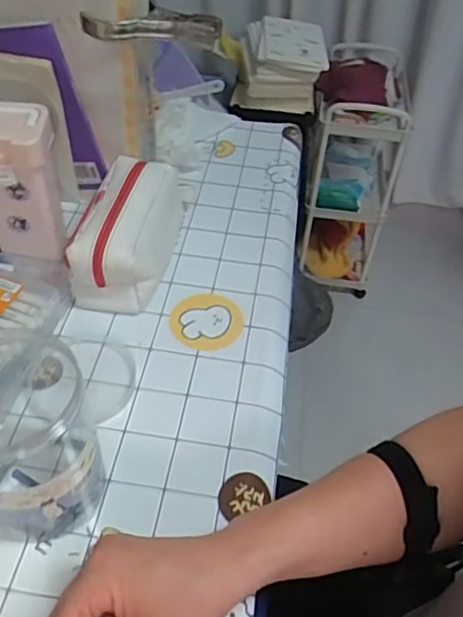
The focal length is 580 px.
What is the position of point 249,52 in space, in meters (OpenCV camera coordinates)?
(0.042, -0.600, 1.352)

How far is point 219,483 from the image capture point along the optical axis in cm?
51.5

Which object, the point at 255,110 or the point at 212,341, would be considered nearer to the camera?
the point at 212,341

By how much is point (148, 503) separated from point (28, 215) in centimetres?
33.2

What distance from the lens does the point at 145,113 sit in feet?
2.38

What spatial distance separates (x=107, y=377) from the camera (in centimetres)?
58.1

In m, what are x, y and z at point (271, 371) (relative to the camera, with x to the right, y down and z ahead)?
(0.042, 0.066, 0.604)

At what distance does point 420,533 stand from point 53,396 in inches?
13.82

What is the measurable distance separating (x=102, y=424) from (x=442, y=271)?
1.61 meters

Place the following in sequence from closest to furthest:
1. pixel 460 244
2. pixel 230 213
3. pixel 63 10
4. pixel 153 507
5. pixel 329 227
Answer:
pixel 153 507, pixel 63 10, pixel 230 213, pixel 329 227, pixel 460 244

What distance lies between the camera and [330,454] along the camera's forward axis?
166.5 cm

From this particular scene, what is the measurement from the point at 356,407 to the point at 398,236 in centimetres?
55.1

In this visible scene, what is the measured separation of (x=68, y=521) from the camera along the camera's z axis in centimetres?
48.1

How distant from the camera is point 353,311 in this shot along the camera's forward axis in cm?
179.7

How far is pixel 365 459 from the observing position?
1.498 ft

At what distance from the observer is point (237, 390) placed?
578 mm

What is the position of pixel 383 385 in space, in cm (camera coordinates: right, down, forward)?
(47.5, 24.2, 180.0)

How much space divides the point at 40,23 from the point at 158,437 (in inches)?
17.34

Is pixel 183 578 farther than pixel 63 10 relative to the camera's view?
No

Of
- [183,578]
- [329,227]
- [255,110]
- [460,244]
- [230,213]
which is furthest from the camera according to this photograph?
[460,244]

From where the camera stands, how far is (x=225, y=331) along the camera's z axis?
2.080 feet

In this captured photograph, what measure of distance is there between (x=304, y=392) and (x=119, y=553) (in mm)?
1380

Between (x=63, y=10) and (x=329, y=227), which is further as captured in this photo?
(x=329, y=227)
